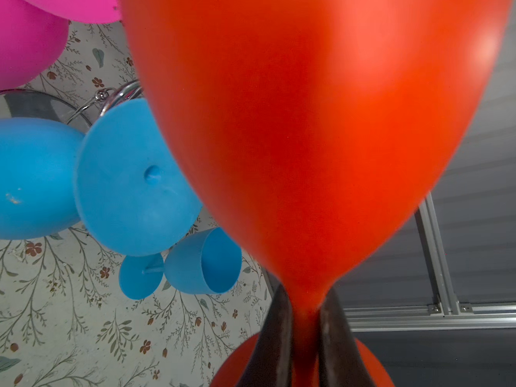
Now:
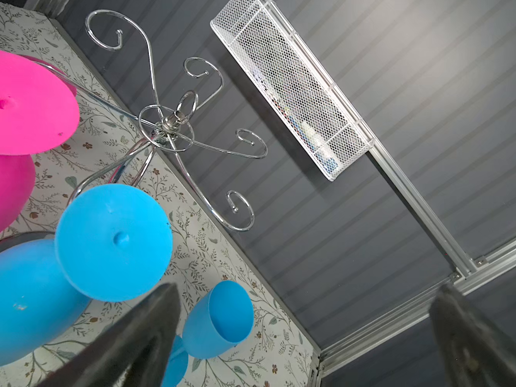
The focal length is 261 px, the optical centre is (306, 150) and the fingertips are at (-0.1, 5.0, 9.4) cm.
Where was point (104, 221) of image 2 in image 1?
[140, 147]
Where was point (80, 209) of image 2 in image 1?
[118, 122]
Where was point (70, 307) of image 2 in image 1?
[62, 220]
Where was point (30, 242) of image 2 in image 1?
[46, 121]
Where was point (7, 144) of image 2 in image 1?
out of view
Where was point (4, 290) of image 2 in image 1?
[2, 169]
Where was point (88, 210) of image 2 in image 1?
[126, 127]
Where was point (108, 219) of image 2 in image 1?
[146, 146]
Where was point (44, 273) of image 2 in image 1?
[50, 173]
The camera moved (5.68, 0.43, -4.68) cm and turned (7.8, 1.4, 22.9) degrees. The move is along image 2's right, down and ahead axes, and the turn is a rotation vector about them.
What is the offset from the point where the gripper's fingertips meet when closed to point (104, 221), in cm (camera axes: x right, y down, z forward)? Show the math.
Match in image 1: (140, 147)
Lens distortion: small
With the camera's turn undone = (140, 147) rotated by (-7.8, -1.4, -22.9) degrees = (146, 251)
Parallax in x = 146 − 104 = 42 px
Pixels from centre = 146 − 306 = -160 px
Depth = (focal length × move right − pixels from centre × move ahead) ÷ parallax = (261 × 5.68 − (-160) × (-4.68)) ÷ 42 = (1482.48 − 748.8) ÷ 42 = 733.68 ÷ 42 = 17.5 cm
Right of the camera ≈ -13.6 cm
Down from the camera ≈ 4.5 cm
From the fingertips = (right, down, depth) − fingertips = (-13.6, 4.5, 17.5) − (-0.1, 5.0, 9.4) = (-13.5, -0.5, 8.1) cm
Between the fingers? no
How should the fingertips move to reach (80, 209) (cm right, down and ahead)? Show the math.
Match in image 1: (118, 122)
Lens distortion: small
With the camera's turn undone = (118, 122) rotated by (-7.8, -1.4, -22.9) degrees = (117, 236)
Parallax in x = 117 − 80 = 37 px
Pixels from centre = 117 − 306 = -189 px
Depth = (focal length × move right − pixels from centre × move ahead) ÷ parallax = (261 × 5.68 − (-189) × (-4.68)) ÷ 37 = (1482.48 − 884.52) ÷ 37 = 597.96 ÷ 37 = 16.2 cm
Right of the camera ≈ -14.1 cm
Down from the camera ≈ 3.4 cm
From the fingertips = (right, down, depth) − fingertips = (-14.1, 3.4, 16.2) − (-0.1, 5.0, 9.4) = (-14.0, -1.6, 6.8) cm
Between the fingers? no
